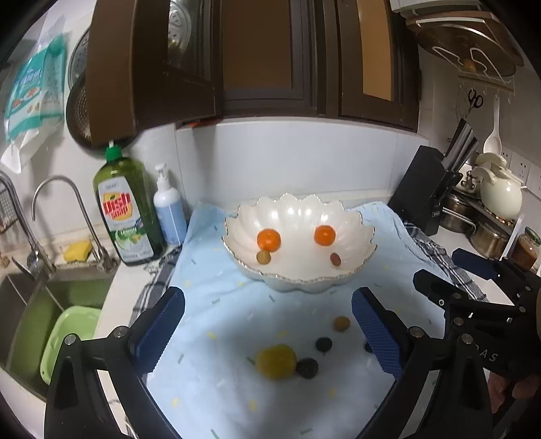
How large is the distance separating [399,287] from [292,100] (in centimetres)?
54.6

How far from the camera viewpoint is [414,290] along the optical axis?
0.988 feet

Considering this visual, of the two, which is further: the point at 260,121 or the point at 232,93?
the point at 232,93

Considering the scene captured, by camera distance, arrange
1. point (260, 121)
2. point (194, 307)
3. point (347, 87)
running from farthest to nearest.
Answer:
point (347, 87) > point (260, 121) > point (194, 307)

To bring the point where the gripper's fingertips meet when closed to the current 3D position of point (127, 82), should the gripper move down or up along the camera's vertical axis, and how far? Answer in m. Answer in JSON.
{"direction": "up", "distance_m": 0.149}

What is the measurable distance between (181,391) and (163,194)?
344 mm

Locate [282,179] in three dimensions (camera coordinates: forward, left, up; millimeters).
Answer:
(482, -33, 119)

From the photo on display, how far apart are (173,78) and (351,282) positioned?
0.40 m

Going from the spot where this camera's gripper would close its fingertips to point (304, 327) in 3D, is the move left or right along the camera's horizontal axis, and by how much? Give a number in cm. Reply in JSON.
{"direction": "right", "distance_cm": 5.2}

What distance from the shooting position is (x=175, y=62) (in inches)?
10.71

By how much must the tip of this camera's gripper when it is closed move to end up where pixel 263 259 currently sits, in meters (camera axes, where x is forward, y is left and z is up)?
(0.238, 0.008, -0.018)

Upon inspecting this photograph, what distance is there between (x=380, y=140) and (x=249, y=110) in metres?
0.36

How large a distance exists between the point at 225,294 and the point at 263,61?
1.935 ft

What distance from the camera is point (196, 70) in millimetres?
281

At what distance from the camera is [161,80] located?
0.14 m

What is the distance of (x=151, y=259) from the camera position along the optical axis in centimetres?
38.8

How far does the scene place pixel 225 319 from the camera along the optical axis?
0.28 meters

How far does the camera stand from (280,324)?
276mm

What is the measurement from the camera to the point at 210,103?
0.32 m

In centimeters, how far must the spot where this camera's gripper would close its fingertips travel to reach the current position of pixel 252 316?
18.3

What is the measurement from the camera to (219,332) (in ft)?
0.86

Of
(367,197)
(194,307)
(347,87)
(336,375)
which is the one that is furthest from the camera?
(367,197)

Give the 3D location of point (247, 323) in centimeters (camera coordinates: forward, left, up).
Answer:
(27.6, 3.0, -13.5)

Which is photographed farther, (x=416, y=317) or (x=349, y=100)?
(x=349, y=100)

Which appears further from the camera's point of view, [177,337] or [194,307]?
[194,307]

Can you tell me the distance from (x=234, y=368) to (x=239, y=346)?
0.03 metres

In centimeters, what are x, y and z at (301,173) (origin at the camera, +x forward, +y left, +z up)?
(48.5, -8.0, 13.6)
